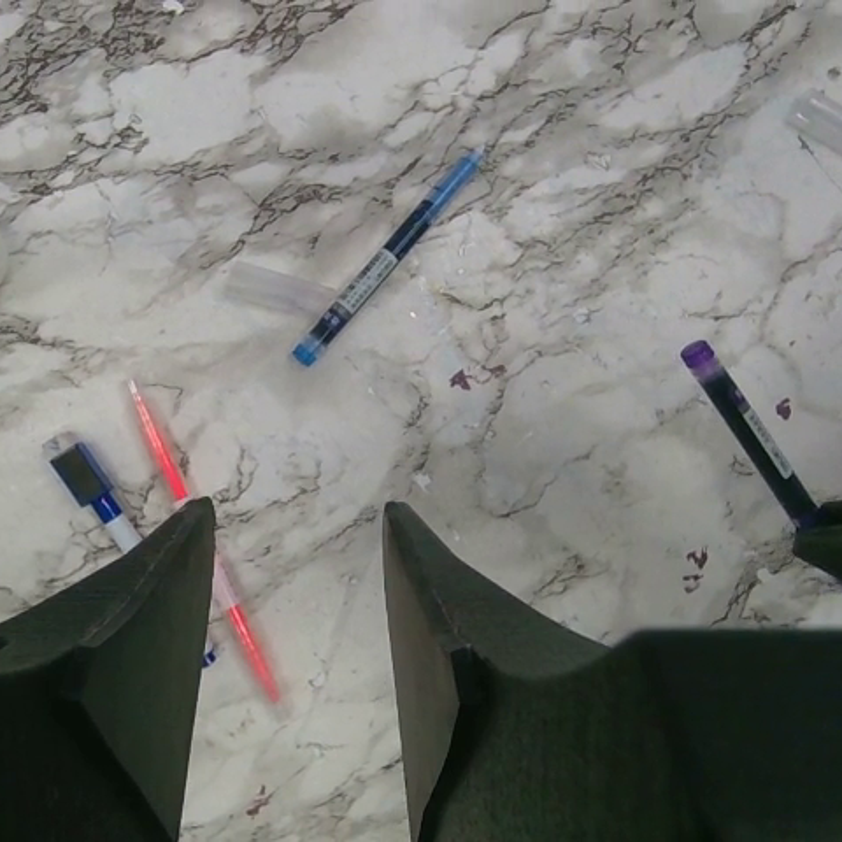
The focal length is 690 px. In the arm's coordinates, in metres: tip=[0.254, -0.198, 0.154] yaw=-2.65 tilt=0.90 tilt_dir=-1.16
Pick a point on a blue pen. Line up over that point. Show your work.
Blue pen: at (342, 311)
Spot straight below the gripper: (279, 483)
Error right in the image ≈ 0.026 m
Error up in the image ≈ 0.071 m
Image right, in the arm's axes = (cos(yaw), sin(yaw)) = (cos(-2.65), sin(-2.65)) = (-0.882, -0.472)
Image up, in the arm's axes = (-sin(yaw), cos(yaw)) = (0.472, -0.882)
Move = error right × image right + error up × image up = 0.026 × (-0.882, -0.472) + 0.071 × (0.472, -0.882) = (0.011, -0.075) m
New position = tip + move = (0.254, -0.198) + (0.011, -0.075) = (0.265, -0.273) m
Length of the move = √(0.011² + (-0.075)²) = 0.076 m
Lined up already (within 0.02 m)? 0.076 ≥ 0.02, so no
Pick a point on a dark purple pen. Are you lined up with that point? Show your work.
Dark purple pen: at (700, 358)
Spot straight below the gripper: (279, 483)
Error right in the image ≈ 0.138 m
Error up in the image ≈ 0.044 m
Image right, in the arm's axes = (cos(yaw), sin(yaw)) = (cos(-2.65), sin(-2.65)) = (-0.882, -0.472)
Image up, in the arm's axes = (-sin(yaw), cos(yaw)) = (0.472, -0.882)
Move = error right × image right + error up × image up = 0.138 × (-0.882, -0.472) + 0.044 × (0.472, -0.882) = (-0.101, -0.104) m
New position = tip + move = (0.254, -0.198) + (-0.101, -0.104) = (0.153, -0.302) m
Length of the move = √((-0.101)² + (-0.104)²) = 0.145 m
Lined up (within 0.02 m)? 0.145 ≥ 0.02, so no
